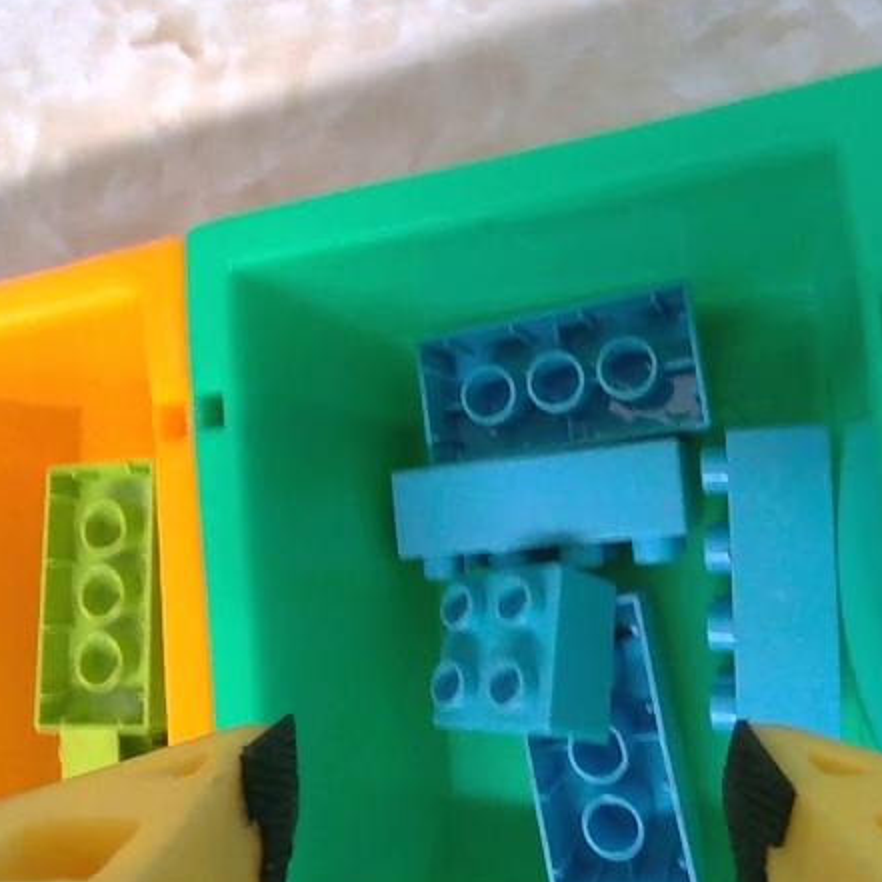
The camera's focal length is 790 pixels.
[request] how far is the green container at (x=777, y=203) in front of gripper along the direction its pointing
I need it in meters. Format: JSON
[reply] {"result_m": 0.063}
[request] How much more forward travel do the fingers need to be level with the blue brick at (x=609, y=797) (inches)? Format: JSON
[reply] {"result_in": 2.0}
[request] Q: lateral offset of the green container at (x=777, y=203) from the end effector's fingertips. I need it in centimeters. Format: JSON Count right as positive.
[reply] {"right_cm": 4.4}
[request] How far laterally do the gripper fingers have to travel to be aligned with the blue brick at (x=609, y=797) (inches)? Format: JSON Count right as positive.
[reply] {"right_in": 0.9}
